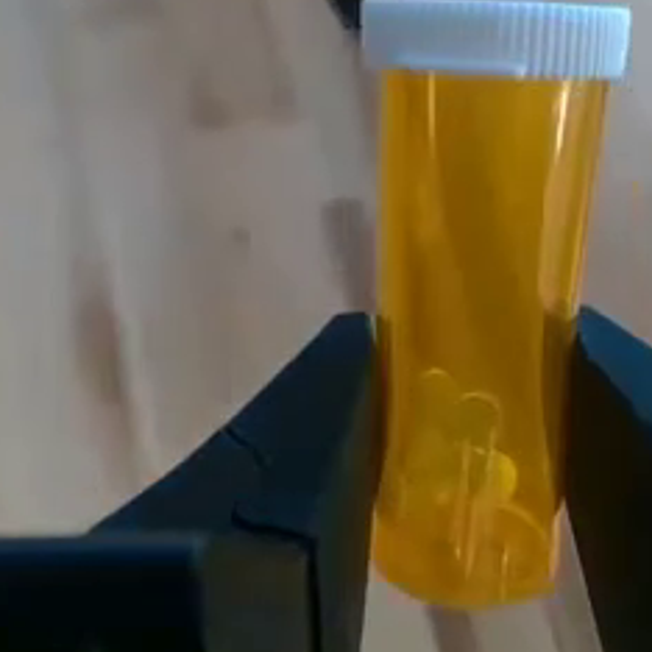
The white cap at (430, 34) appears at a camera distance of 3 in.
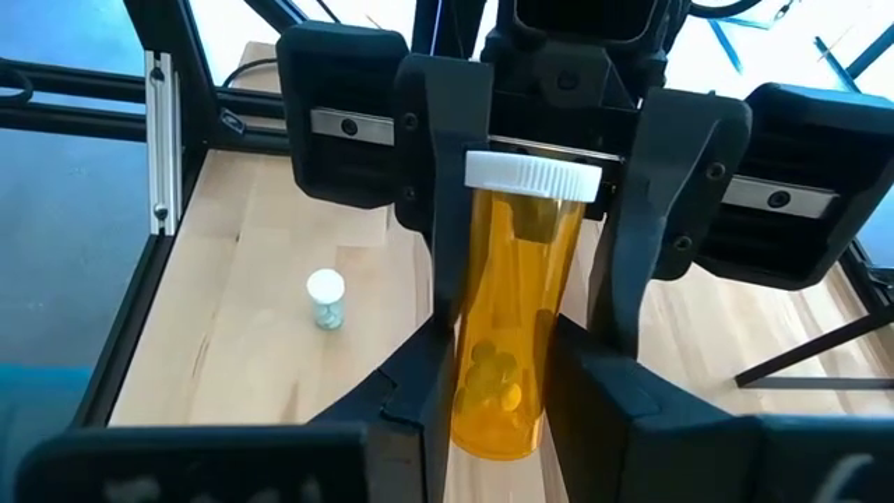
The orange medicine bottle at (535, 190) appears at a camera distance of 3 in.
